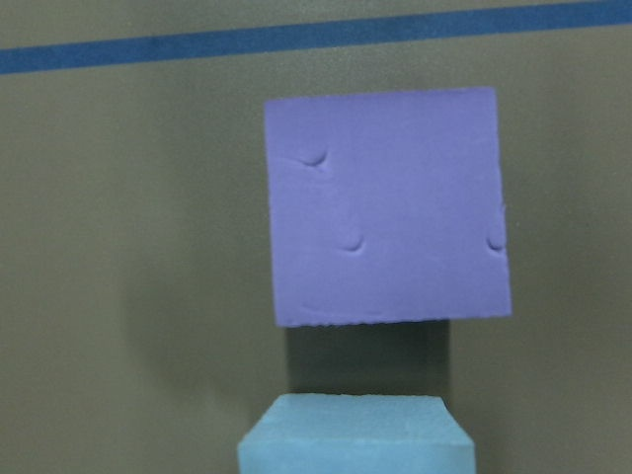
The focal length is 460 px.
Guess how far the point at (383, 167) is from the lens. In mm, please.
119 mm
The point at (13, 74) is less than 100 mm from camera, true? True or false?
false
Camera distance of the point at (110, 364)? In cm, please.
18.1 cm
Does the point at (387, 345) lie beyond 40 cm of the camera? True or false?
false
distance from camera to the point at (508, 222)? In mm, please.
177 mm
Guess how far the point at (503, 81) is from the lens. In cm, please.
17.8 cm
